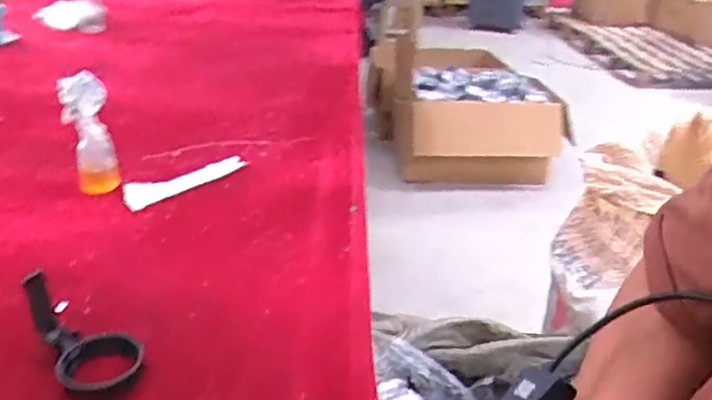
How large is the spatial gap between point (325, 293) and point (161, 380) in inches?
9.28

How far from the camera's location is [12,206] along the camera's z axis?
85.9 cm

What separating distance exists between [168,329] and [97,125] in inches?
15.24

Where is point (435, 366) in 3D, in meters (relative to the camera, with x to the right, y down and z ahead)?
(0.136, 0.285, 1.057)

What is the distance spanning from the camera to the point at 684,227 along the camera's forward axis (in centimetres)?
32.4

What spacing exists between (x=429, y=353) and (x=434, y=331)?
0.140 ft

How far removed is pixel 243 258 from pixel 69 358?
26.2 cm

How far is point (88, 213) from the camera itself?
0.850m

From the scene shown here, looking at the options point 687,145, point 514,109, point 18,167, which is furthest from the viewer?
point 514,109

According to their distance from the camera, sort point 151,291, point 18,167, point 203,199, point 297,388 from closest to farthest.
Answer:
point 297,388 → point 151,291 → point 203,199 → point 18,167

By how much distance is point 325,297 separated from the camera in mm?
742

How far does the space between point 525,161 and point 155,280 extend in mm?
2329

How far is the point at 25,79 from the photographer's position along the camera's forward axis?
1.372 meters

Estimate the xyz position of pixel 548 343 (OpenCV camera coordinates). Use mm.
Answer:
(318, 237, 1018)

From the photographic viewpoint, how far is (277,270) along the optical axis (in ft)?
2.536

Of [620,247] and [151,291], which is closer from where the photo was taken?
[151,291]

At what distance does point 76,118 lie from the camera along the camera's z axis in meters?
0.895

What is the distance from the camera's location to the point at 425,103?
2943 mm

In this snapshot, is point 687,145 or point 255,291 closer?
point 255,291

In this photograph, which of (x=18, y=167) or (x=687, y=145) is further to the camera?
(x=687, y=145)

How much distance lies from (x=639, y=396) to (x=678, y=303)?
5.9 centimetres

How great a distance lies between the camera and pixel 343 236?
2.755 feet

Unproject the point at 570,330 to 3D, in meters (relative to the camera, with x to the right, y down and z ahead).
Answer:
(0.386, 0.236, 1.113)
